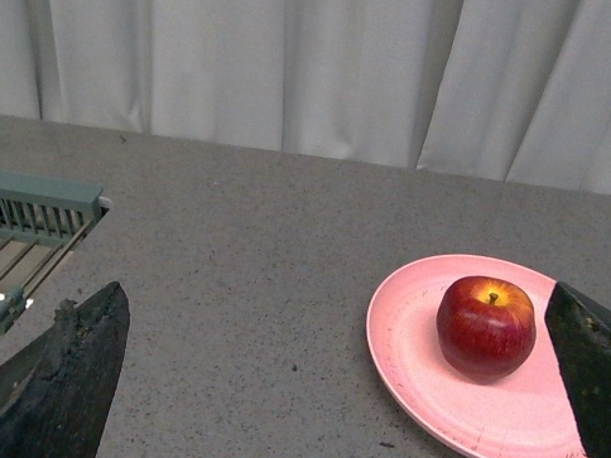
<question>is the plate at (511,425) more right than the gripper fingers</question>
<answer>Yep</answer>
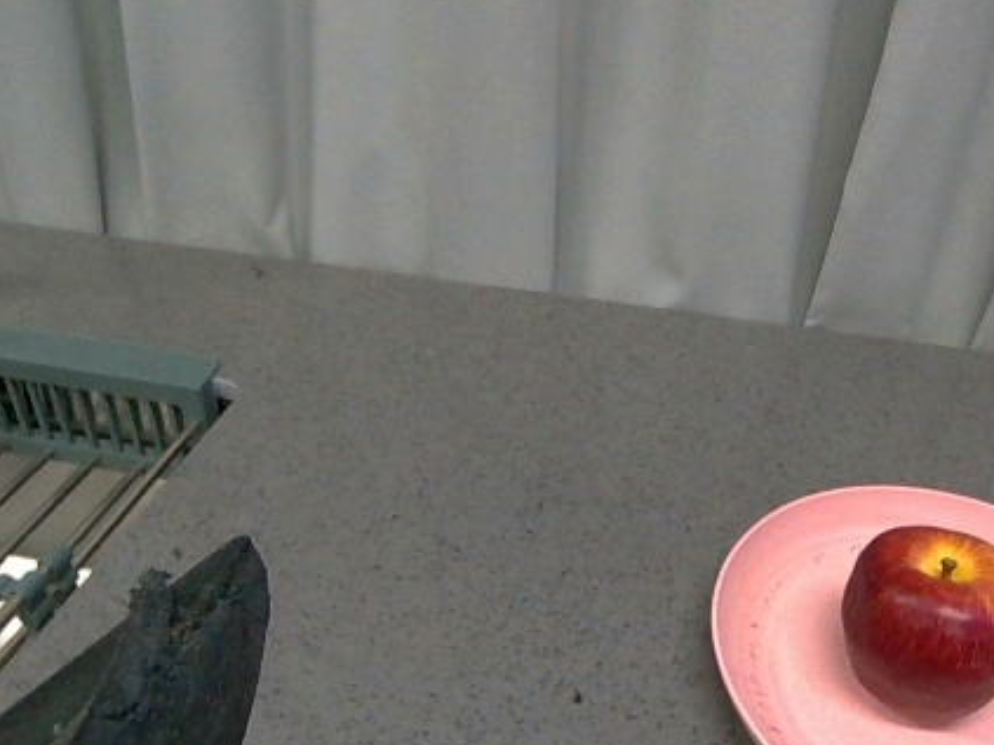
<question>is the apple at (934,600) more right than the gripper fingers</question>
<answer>Yep</answer>
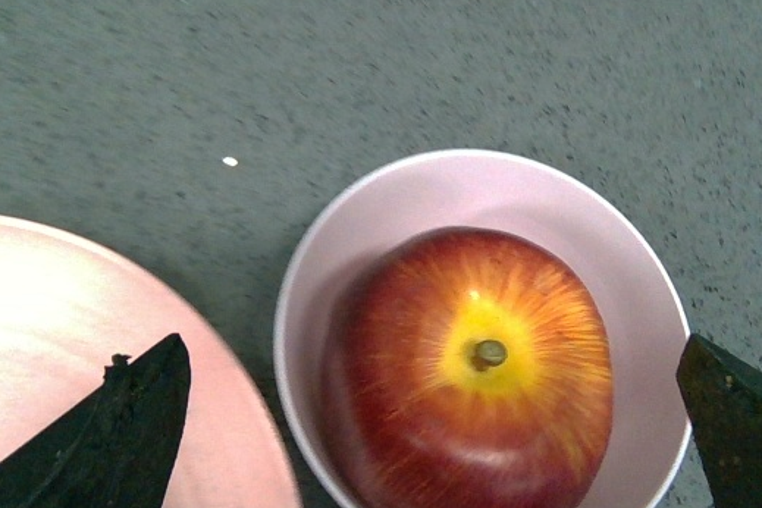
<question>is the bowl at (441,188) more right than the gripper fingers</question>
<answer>Yep</answer>
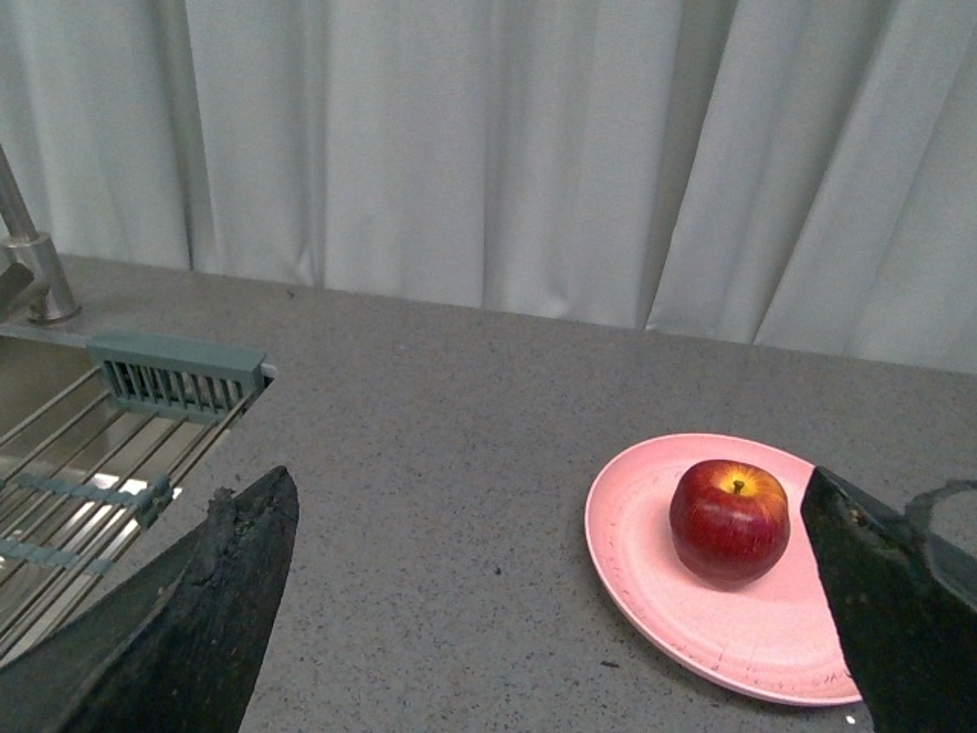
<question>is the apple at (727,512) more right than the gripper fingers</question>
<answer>Yep</answer>
